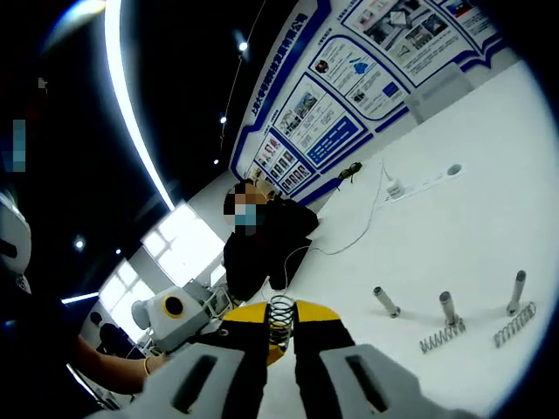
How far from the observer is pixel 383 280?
0.825ft

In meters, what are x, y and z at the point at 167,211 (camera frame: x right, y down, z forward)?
(-2.997, -0.111, 4.101)

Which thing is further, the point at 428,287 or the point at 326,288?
the point at 326,288

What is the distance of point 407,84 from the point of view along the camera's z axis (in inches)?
45.78

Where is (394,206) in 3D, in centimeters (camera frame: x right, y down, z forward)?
(27.2, -2.3, 39.0)

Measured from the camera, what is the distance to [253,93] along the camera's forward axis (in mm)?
2530

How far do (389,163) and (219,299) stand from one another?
7.954ft

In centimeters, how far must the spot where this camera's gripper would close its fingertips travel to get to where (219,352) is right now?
8.1

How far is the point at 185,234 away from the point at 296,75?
13.788 feet

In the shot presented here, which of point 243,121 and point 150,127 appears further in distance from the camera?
point 243,121

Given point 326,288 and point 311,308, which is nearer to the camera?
point 311,308

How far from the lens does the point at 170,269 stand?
3826 mm

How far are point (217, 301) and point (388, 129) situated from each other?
10.038 ft

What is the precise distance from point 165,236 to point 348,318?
4.834 metres

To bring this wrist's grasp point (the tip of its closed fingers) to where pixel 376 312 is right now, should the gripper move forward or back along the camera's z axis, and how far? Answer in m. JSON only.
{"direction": "forward", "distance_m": 0.086}

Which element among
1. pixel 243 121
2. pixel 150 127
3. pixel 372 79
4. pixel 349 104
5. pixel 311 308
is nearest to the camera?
pixel 311 308

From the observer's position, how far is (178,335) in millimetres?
144

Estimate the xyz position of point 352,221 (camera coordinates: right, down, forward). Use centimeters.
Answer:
(21.0, 1.6, 52.8)

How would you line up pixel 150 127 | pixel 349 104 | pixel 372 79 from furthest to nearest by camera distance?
pixel 150 127
pixel 349 104
pixel 372 79

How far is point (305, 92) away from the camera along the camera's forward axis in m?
2.032

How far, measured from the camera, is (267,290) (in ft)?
1.984

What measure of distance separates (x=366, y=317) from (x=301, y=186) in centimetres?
339.2

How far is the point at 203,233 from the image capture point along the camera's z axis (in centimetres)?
440.3

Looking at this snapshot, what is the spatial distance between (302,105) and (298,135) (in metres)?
0.544

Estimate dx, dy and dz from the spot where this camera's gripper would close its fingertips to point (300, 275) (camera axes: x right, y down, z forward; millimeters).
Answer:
(48, 110, 385)

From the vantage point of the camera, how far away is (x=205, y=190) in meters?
4.628

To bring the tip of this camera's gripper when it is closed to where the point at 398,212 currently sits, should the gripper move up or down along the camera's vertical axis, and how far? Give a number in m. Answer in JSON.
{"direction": "up", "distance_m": 0.069}
